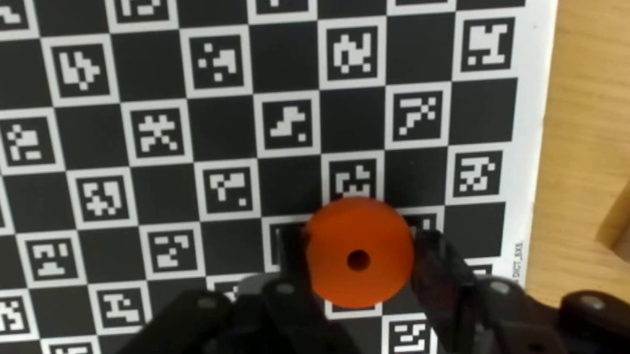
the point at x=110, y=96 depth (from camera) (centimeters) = 15
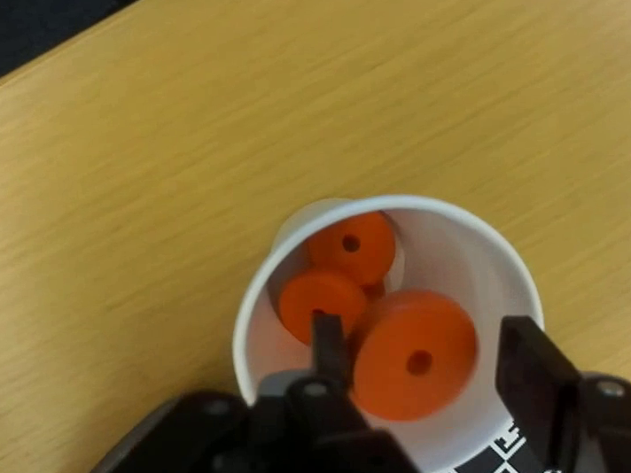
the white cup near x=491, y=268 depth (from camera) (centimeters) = 20
